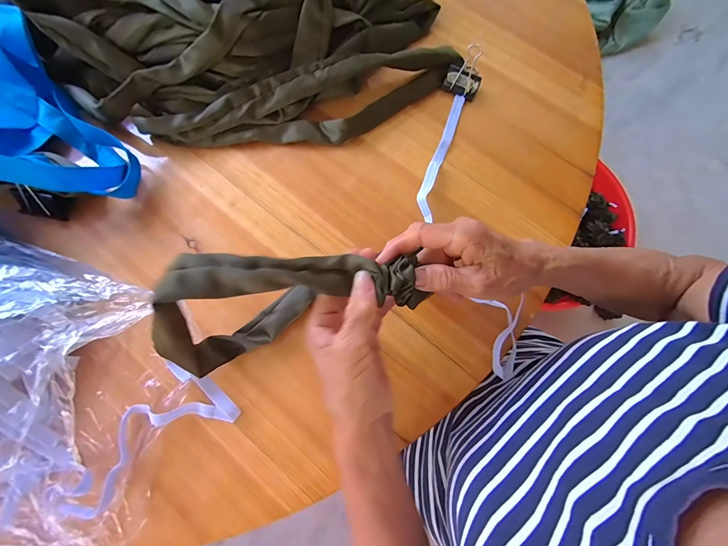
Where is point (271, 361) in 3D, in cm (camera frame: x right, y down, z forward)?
(-9.3, 9.0, 32.7)

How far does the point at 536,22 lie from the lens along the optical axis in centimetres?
43.2

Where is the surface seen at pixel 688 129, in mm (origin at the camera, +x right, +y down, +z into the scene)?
(1272, -565, 1242)

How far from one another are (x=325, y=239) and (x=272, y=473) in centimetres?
23.6

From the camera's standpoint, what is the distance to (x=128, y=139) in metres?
0.400

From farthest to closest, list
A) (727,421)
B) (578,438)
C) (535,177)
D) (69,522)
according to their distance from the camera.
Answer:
(535,177), (69,522), (578,438), (727,421)

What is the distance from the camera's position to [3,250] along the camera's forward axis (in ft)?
1.043

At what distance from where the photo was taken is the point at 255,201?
1.225 feet

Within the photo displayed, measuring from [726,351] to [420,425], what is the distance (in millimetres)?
228

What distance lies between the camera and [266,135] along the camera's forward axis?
0.384 m

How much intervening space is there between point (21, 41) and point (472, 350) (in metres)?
0.590

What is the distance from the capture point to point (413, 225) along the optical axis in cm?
24.2

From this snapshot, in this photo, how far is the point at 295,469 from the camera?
30.1 centimetres

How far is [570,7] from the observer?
1.421 ft

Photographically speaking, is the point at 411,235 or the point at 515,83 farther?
the point at 515,83

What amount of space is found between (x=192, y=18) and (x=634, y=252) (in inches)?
19.86

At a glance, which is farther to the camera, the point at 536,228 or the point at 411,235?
the point at 536,228

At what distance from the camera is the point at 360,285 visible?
228 mm

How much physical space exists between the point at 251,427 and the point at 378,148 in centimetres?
33.6

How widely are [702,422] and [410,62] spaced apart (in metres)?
0.421

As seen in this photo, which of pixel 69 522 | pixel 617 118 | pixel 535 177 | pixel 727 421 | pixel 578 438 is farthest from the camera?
pixel 617 118

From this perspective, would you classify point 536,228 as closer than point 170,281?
No

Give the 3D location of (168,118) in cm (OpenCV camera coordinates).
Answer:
(-21.8, -17.3, 36.7)
